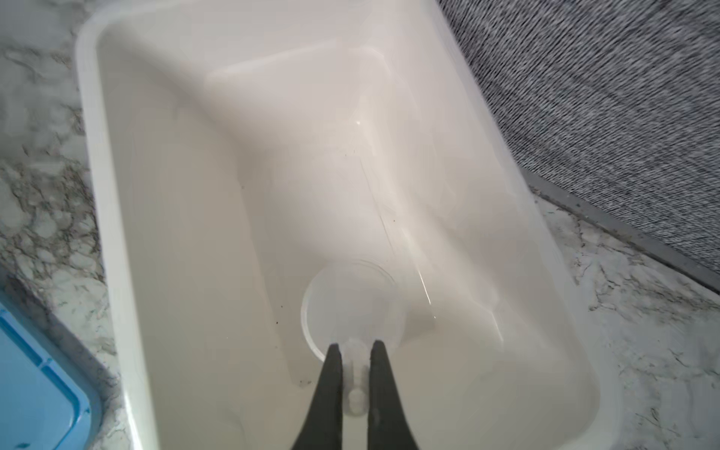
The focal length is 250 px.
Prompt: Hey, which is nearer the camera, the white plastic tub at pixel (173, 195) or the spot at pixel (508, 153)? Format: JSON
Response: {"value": "spot at pixel (508, 153)"}

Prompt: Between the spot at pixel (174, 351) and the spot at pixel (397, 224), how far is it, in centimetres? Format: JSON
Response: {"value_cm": 24.2}

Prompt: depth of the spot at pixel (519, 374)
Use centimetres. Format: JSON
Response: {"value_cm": 16.8}

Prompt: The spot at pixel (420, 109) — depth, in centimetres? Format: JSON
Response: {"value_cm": 21.1}

